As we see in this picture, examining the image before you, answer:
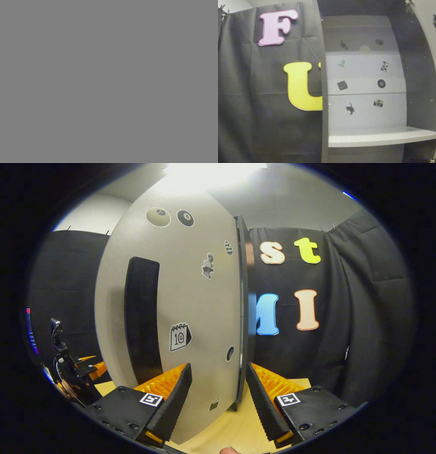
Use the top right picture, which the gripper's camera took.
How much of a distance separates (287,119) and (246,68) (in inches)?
18.62

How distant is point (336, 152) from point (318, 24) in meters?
0.577

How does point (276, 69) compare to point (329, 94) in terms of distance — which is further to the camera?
point (276, 69)

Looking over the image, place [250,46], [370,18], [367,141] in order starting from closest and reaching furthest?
[367,141] → [370,18] → [250,46]

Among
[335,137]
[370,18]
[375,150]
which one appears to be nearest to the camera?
[335,137]

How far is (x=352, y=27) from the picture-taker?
0.814 metres

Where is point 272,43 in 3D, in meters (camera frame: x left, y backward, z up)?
(0.356, -1.029, 0.299)

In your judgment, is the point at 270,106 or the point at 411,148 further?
the point at 270,106

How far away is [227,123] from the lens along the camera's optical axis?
87.8 centimetres

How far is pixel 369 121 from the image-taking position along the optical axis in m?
0.703

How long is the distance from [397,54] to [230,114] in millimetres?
1061

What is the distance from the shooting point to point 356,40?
797mm

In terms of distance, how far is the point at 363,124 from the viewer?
702mm

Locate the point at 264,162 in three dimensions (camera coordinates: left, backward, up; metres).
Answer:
(0.358, -0.832, -0.577)

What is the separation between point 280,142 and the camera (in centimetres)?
86.1

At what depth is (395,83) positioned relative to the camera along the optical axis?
28.88 inches

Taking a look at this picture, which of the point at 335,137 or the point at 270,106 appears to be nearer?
the point at 335,137

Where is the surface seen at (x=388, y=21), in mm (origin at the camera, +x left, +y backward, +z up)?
(-367, -812, 376)

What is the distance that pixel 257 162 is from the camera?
831mm

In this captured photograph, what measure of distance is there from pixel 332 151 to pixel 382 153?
240 millimetres

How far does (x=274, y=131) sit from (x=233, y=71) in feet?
1.756

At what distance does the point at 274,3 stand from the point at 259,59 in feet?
6.944

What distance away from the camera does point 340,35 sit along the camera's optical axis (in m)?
0.806
